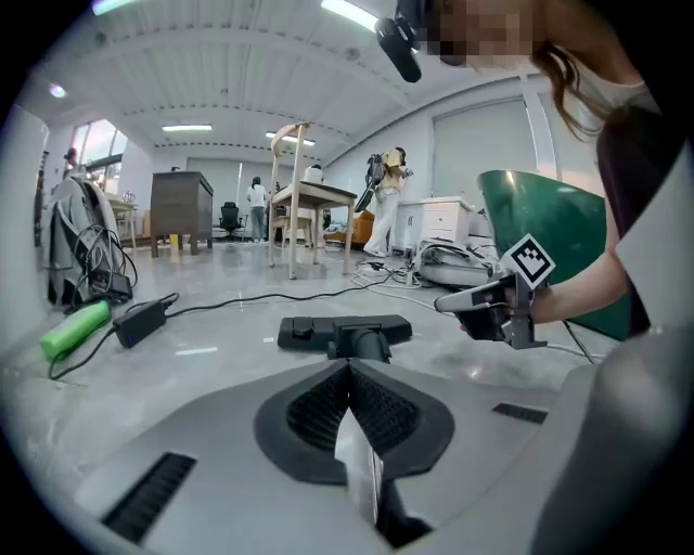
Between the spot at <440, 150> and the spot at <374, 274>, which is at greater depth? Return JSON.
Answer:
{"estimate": "spot at <440, 150>"}
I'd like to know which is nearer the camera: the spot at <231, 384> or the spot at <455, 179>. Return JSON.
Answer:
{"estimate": "spot at <231, 384>"}
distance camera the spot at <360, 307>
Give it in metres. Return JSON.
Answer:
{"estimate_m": 0.469}
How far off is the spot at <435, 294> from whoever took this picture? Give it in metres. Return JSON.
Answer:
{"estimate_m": 0.662}
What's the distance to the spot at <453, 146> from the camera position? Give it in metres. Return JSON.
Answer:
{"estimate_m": 1.915}
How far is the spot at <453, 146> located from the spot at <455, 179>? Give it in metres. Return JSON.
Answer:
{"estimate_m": 0.586}
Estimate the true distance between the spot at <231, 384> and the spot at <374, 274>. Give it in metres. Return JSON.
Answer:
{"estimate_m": 0.801}
